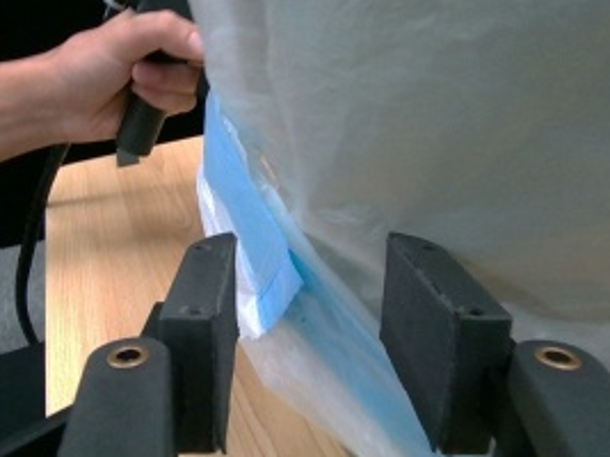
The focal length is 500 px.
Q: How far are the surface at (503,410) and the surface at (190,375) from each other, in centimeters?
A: 4.6 cm
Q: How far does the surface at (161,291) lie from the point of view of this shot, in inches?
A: 11.4 in
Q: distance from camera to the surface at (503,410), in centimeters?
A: 7.1 cm
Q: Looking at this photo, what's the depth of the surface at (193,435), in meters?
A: 0.077 m
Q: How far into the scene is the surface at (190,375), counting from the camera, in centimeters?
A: 7.4 cm
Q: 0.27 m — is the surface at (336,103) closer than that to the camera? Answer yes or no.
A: Yes
